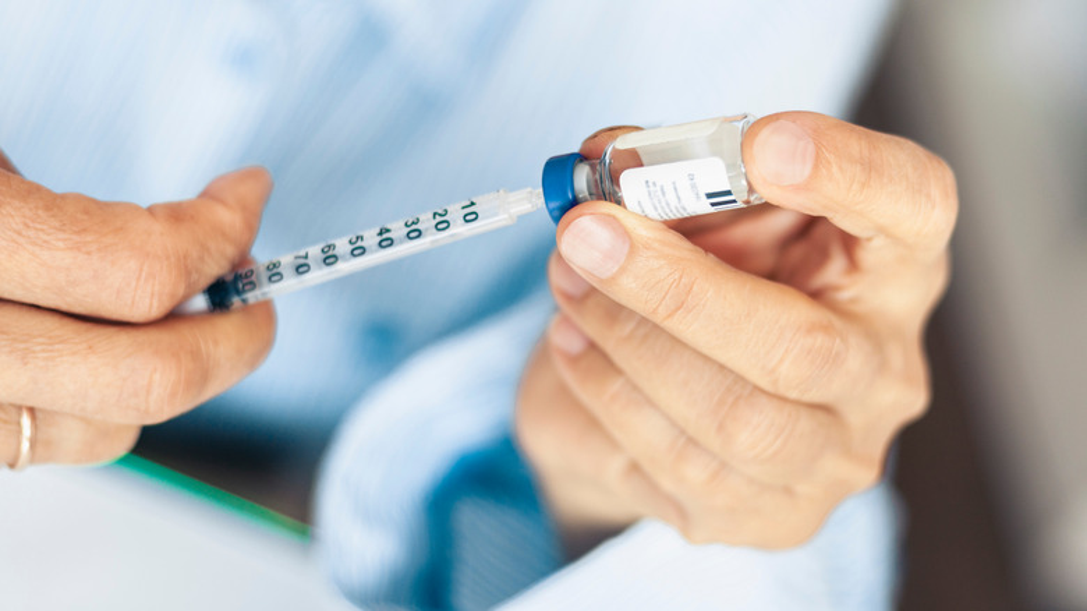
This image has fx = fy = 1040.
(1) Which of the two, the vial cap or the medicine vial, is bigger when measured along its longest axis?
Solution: Of the vial cap and the medicine vial, the one you would call bigger is the medicine vial.
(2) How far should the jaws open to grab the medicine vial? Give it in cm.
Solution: The breadth of the medicine vial is about 1.7 cm.
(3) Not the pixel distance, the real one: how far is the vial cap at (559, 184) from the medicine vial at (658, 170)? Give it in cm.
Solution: distance from the vial cap at (559, 184) to the medicine vial at (658, 170) is roughly 2.1 cm
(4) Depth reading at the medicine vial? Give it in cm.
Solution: Seen from the camera, the medicine vial lies at a depth of 19.4 cm.
